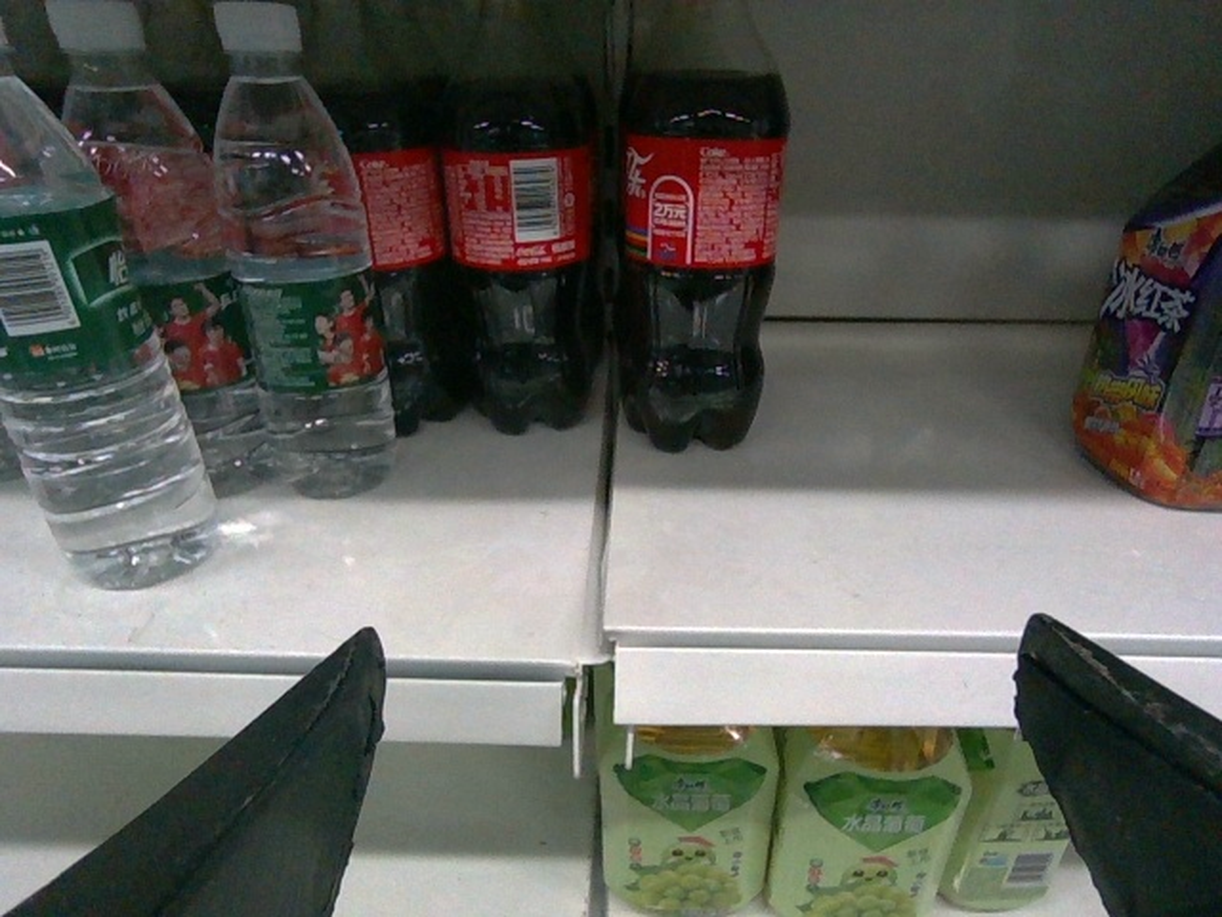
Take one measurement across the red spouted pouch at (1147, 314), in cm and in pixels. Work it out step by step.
Physical span ≈ 14.1 cm
Opposite edges: (1147, 205), (1147, 497)
Span in pixels = 497 - 205 = 292 px
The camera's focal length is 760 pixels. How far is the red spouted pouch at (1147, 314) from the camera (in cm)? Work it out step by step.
Distance from the camera = focal length · physical span / span in pixels = 760 · 14.1 / 292 = 36.7 cm
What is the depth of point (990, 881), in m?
0.432
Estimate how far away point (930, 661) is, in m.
0.301
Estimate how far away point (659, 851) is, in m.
0.443
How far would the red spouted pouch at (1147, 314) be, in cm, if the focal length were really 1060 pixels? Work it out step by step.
Distance from the camera = focal length · physical span / span in pixels = 1060 · 14.1 / 292 = 51.2 cm
